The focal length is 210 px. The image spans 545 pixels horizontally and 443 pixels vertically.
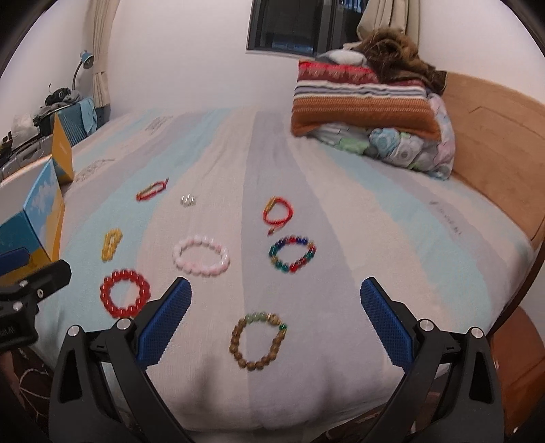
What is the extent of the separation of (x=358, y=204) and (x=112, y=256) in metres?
0.459

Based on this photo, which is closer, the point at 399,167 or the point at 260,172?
the point at 260,172

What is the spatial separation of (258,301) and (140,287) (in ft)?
0.469

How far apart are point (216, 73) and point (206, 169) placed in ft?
3.040

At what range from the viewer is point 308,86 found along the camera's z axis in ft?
2.644

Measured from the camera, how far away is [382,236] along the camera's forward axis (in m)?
0.339

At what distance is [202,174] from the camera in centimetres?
46.2

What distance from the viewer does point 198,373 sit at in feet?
0.475

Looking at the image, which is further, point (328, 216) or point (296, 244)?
point (328, 216)

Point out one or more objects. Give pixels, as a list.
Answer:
- pink bracelet [201, 256]
- brown bead bracelet [258, 341]

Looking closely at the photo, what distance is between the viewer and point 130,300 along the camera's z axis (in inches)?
7.39

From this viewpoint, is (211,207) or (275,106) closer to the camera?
(211,207)

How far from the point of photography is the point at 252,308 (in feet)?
0.695

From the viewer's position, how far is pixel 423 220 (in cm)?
39.2

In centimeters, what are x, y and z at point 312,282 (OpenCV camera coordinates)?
(4.3, 7.4, 25.0)

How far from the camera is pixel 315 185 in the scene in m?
0.473

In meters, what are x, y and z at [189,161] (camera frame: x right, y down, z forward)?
(-0.249, -0.173, 0.537)

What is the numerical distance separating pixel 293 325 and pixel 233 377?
8.3 centimetres
